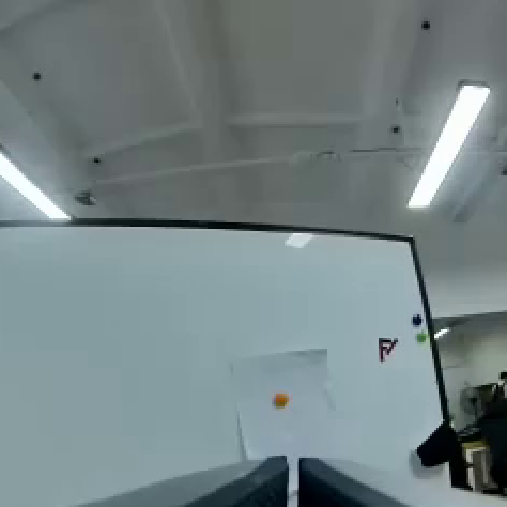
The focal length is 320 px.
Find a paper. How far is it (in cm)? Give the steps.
Position in the image: (285, 407)
Edges: (278, 353), (293, 457)
Size in the image = sqrt((293 - 278)**2 + (457 - 353)**2) = 105 px
Physical size ~ 23.3 cm
Distance = focal length * physical size / size in the image = 320 * 23.3 / 105 = 71.0 cm
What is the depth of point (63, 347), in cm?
62.5
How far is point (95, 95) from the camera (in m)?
2.345
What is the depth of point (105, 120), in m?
2.632
